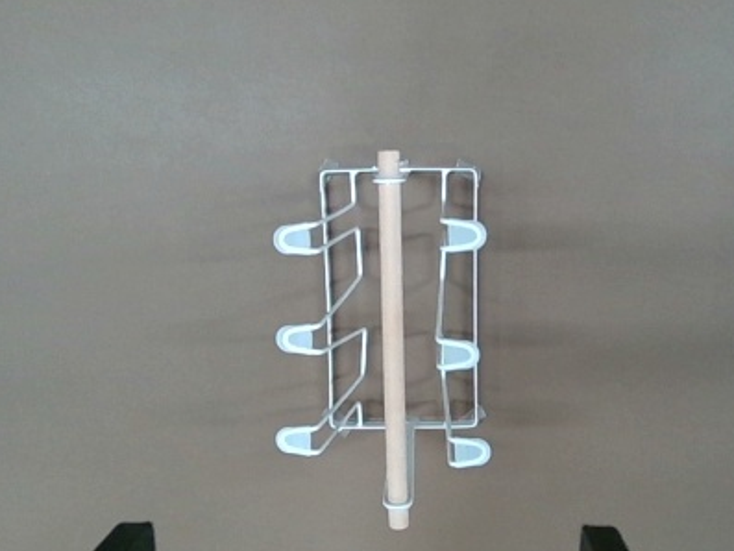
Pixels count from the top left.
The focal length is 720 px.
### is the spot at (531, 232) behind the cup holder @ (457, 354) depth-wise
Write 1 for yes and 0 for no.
1

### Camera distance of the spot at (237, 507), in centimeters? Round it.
68 centimeters

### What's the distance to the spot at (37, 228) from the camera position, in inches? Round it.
26 inches

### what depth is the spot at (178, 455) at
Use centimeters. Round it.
67 centimeters

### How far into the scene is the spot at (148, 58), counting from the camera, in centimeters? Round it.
62 centimeters

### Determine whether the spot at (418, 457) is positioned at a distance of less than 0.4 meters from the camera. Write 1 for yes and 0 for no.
0

